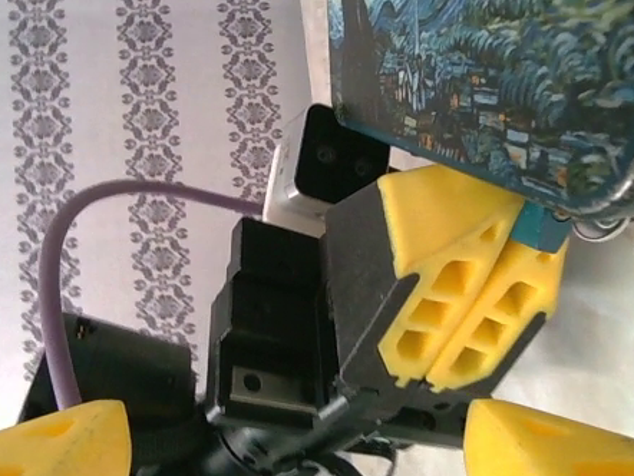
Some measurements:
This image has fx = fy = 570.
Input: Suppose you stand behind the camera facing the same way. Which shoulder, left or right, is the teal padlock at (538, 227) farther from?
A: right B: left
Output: B
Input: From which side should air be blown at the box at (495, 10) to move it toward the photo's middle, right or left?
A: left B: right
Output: B
